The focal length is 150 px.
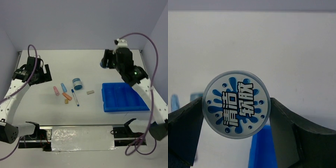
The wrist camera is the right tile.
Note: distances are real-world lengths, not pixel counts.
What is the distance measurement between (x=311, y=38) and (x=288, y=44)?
0.078 metres

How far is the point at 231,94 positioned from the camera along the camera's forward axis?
129 millimetres

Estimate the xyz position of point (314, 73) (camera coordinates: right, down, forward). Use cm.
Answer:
(19.4, -3.4, 46.6)

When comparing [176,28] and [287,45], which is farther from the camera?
[176,28]

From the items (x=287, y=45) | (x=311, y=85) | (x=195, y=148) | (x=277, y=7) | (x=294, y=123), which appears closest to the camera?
(x=294, y=123)

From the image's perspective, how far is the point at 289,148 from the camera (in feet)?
0.272

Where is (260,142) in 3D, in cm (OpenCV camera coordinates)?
(2.4, 16.7, 42.4)

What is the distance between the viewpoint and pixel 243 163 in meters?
0.421

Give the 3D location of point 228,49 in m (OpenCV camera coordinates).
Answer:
(-0.083, -0.123, 0.518)

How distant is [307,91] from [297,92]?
2.9 cm

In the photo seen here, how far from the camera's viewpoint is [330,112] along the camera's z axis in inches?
16.98

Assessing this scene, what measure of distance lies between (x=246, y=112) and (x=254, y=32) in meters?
0.450

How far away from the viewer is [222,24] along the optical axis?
551 millimetres

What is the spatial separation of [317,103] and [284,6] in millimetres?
367

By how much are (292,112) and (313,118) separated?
1.206 ft

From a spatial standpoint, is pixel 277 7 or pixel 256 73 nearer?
pixel 256 73

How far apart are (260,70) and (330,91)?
217 mm

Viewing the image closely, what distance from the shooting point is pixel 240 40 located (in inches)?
20.65

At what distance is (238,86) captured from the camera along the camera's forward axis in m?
0.128

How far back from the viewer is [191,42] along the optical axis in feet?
1.786

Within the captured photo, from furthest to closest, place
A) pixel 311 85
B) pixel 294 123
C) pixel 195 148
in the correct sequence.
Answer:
pixel 311 85 → pixel 195 148 → pixel 294 123

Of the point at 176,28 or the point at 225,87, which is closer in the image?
the point at 225,87

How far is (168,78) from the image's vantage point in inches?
20.24
